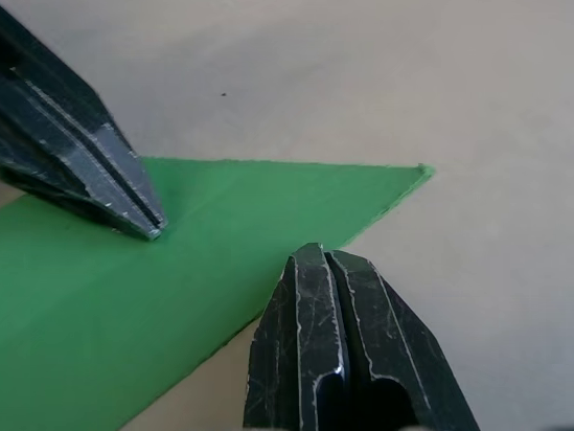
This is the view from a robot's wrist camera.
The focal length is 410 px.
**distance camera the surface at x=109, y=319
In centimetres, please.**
The camera sees the surface at x=109, y=319 at a depth of 10.1 centimetres.

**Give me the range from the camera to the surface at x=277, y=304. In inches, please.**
The surface at x=277, y=304 has a depth from the camera of 2.9 inches.

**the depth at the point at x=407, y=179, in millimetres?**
The point at x=407, y=179 lies at roughly 118 millimetres from the camera.

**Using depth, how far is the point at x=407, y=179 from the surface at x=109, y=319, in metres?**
The estimated distance from the surface at x=109, y=319 to the point at x=407, y=179 is 0.088 metres.

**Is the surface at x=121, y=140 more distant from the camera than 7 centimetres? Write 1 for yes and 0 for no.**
1

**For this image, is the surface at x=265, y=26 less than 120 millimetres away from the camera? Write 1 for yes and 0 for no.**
0

